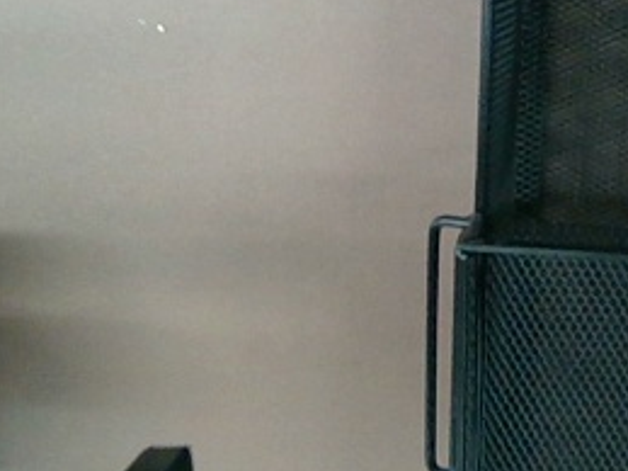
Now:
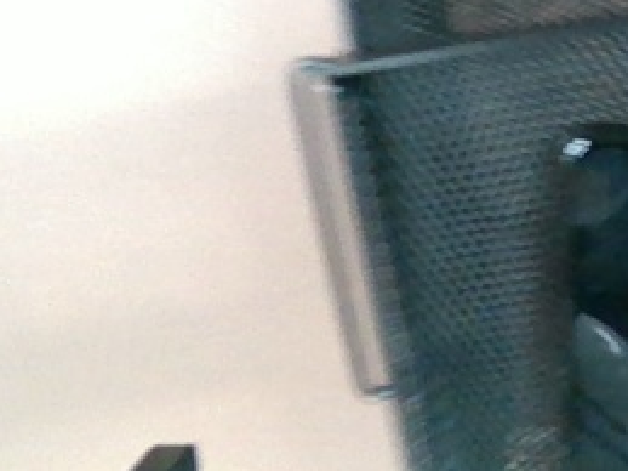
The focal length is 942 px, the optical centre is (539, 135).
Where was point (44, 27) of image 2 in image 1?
[213, 96]
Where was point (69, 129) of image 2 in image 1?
[213, 181]
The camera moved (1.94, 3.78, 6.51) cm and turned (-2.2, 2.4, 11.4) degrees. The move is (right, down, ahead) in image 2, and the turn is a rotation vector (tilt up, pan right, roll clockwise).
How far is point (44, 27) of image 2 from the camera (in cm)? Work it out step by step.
Same point in image 1: (213, 96)
Lens distortion: small
Corrected for the turn = (213, 96) rotated by (2.2, -2.4, -11.4) degrees = (163, 129)
Shift in x = 163 - 44 = 119 px
Pixels from centre = 163 - 539 = -376 px
Depth = (focal length · move right - pixels from centre · move ahead) / shift = (942 · 1.94 - (-376) · 6.51) / 119 = (1827.48 - (-2447.76)) / 119 = 4275.24 / 119 = 35.9 cm
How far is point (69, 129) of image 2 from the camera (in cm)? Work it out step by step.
Same point in image 1: (213, 181)
Lens distortion: small
Corrected for the turn = (213, 181) rotated by (2.2, -2.4, -11.4) degrees = (181, 214)
Shift in x = 181 - 69 = 112 px
Pixels from centre = 181 - 539 = -358 px
Depth = (focal length · move right - pixels from centre · move ahead) / shift = (942 · 1.94 - (-358) · 6.51) / 112 = (1827.48 - (-2330.58)) / 112 = 4158.06 / 112 = 37.1 cm
